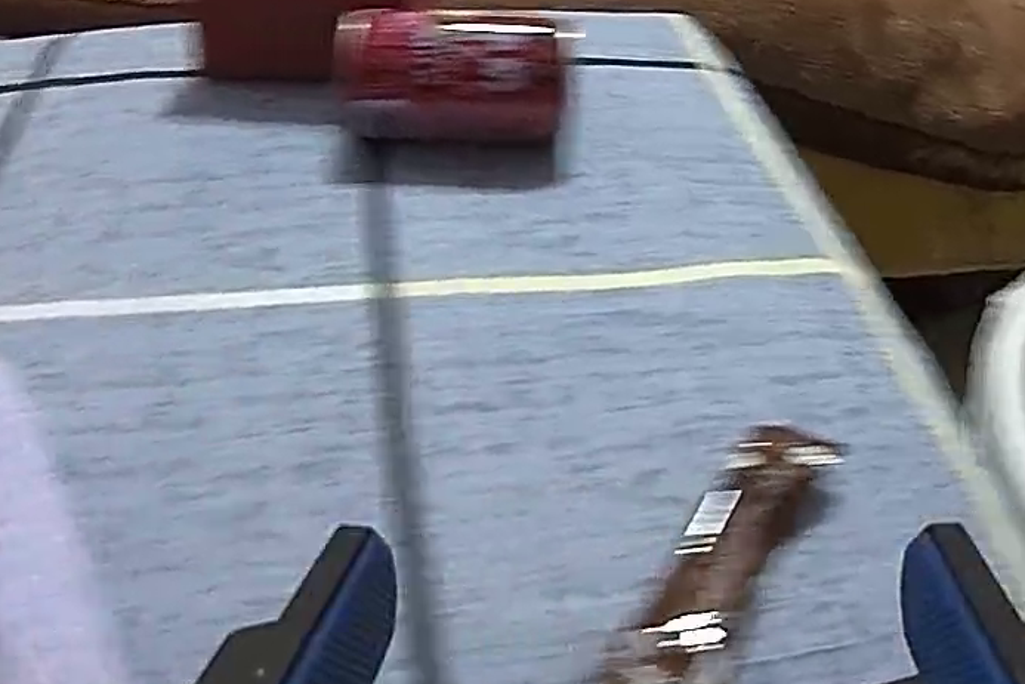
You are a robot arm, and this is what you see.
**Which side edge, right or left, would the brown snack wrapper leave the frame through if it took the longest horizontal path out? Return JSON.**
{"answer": "left"}

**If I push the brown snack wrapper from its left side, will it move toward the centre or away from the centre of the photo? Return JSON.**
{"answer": "away from the centre"}

